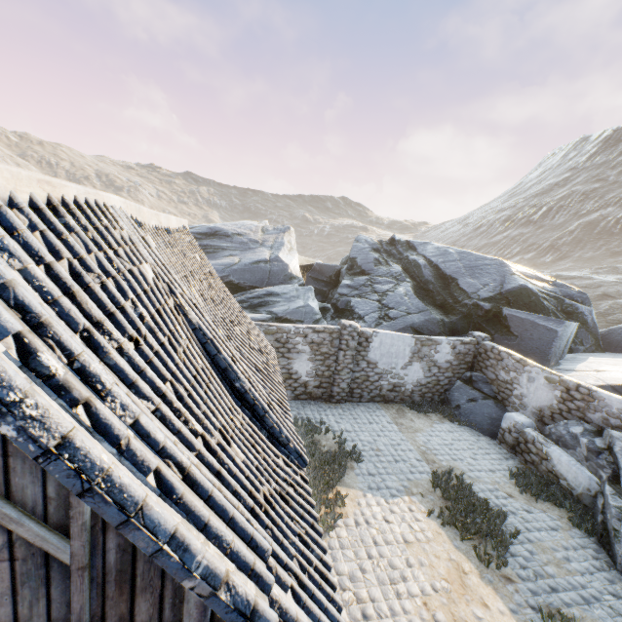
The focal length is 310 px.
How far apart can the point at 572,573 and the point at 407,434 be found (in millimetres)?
4982

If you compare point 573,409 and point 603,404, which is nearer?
point 603,404

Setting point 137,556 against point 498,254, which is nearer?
point 137,556

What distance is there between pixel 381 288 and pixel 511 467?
34.5 ft

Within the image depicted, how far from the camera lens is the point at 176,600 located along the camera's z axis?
1.88 meters

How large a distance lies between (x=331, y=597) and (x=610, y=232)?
282 feet

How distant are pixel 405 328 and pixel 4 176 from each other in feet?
48.0

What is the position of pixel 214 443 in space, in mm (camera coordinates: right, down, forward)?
(-744, 1023, 2416)

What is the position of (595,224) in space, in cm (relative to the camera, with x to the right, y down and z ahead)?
(5944, -1805, 6525)

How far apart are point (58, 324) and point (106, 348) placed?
29cm

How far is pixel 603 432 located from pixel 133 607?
11700 mm

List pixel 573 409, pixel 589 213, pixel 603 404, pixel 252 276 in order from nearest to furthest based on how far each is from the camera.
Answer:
pixel 603 404, pixel 573 409, pixel 252 276, pixel 589 213

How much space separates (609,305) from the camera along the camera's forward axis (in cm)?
2783

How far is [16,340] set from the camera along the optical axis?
120cm

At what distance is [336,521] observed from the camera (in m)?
6.93

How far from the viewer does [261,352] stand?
6.82 meters

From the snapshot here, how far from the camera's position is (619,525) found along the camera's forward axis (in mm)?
7082

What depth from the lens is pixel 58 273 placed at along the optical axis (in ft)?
5.83

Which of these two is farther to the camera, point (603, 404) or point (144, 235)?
point (603, 404)

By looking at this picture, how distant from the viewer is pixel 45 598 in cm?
170

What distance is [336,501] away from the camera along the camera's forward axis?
729 centimetres

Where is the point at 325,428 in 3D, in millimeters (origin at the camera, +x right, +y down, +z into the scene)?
(458, 3800, 10094)

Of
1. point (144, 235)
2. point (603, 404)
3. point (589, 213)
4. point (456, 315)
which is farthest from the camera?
point (589, 213)
